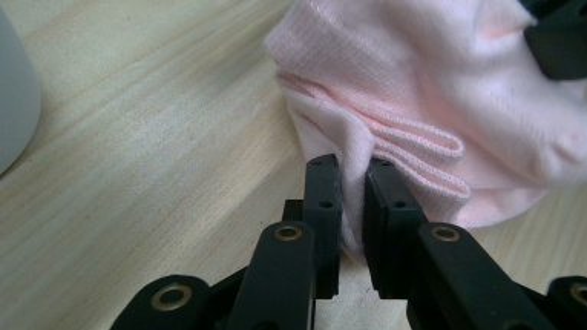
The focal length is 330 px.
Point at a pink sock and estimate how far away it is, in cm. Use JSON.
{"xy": [419, 89], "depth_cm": 8.7}
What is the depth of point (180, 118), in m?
0.107
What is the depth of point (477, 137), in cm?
8.4
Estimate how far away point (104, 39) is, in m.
0.106
